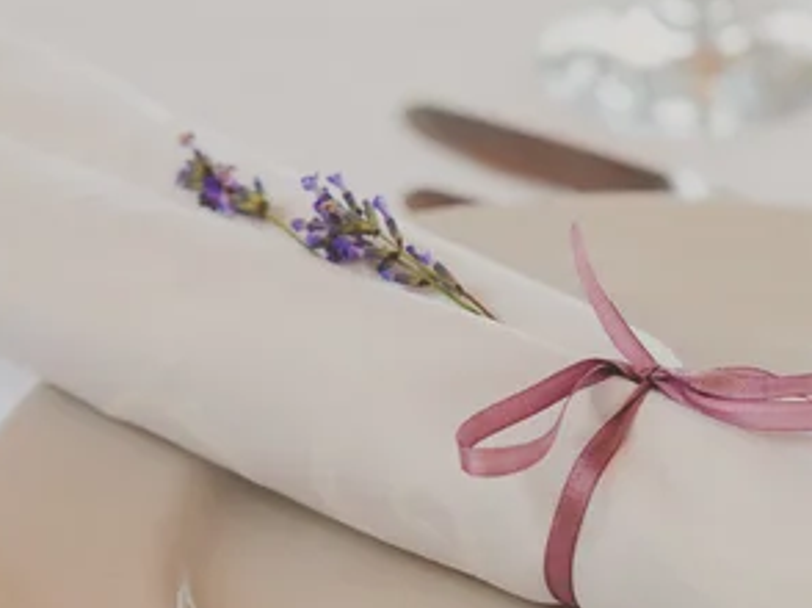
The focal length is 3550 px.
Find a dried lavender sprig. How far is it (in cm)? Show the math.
Pixel: (330, 225)
Edge pixels: (183, 164), (493, 316)
Size in the image = √((493 - 183)² + (316 - 164)²) = 345 px
Actual size ≈ 7.3 cm
Depth = focal length · actual size / size in the image = 3550 · 7.3 / 345 = 75.1 cm
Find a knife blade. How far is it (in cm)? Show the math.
Pixel: (534, 153)
Edge pixels: (407, 117), (675, 189)
Size in the image = √((675 - 407)² + (189 - 117)²) = 278 px
Actual size ≈ 7.0 cm
Depth = focal length · actual size / size in the image = 3550 · 7.0 / 278 = 89.4 cm
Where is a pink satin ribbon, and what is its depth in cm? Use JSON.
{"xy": [647, 374], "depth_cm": 70.3}
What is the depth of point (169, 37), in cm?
100.7
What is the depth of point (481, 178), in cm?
90.6
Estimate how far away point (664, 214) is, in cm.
82.1
